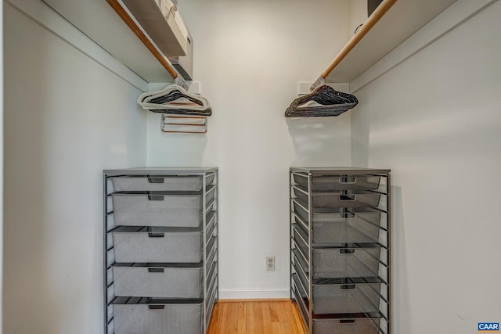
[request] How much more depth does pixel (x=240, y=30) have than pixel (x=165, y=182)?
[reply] 1.6 feet
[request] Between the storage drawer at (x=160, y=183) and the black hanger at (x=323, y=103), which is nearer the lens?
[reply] The storage drawer
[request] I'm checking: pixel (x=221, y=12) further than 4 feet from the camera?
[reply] Yes
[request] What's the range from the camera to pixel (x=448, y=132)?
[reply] 3.4 feet
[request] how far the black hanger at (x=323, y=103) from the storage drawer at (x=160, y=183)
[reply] 3.3 feet
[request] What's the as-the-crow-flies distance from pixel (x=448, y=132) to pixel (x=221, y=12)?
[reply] 4.9 feet
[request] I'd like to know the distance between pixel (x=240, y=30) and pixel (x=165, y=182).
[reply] 3.8 feet
